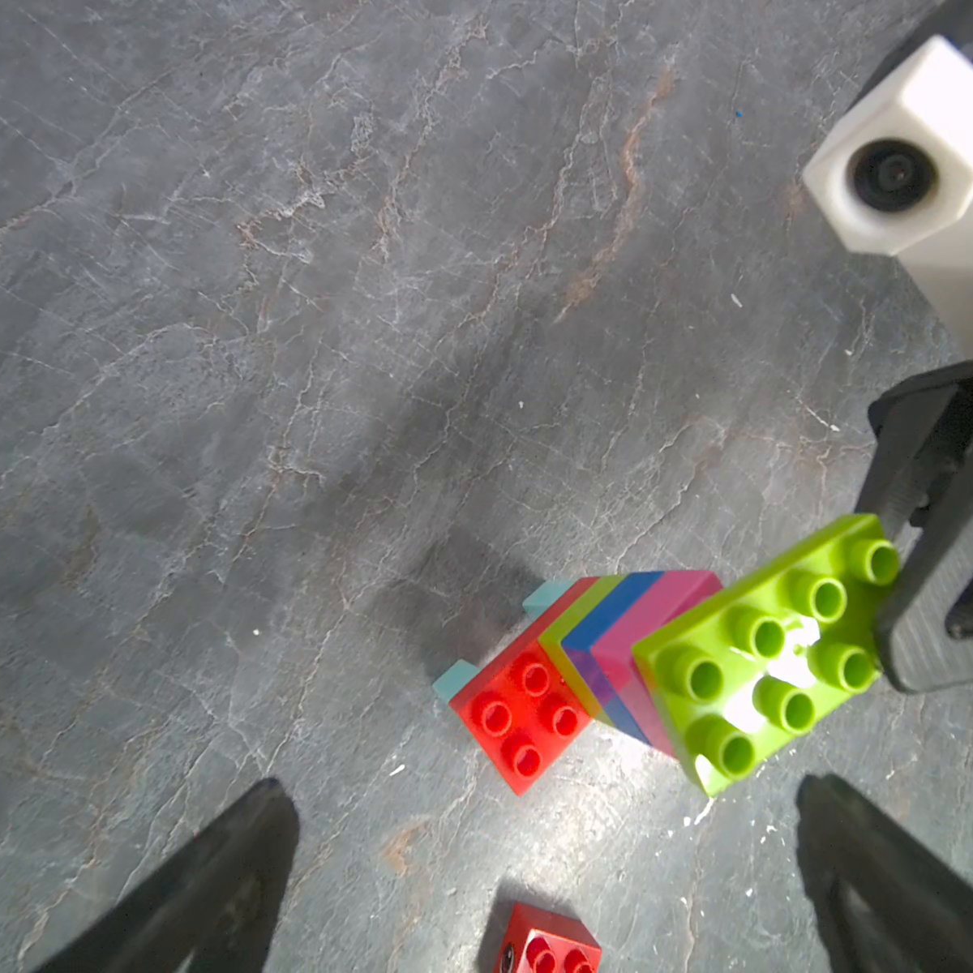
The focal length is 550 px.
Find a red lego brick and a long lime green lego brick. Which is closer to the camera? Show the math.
Red lego brick: pixel (520, 711), depth ≈ 17.0 cm
Long lime green lego brick: pixel (764, 650), depth ≈ 11.5 cm
Compare the depths: 11.5 < 17.0
Closer: long lime green lego brick
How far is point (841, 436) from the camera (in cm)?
31.5
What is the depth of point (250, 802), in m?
0.086
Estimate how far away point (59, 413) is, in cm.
18.9
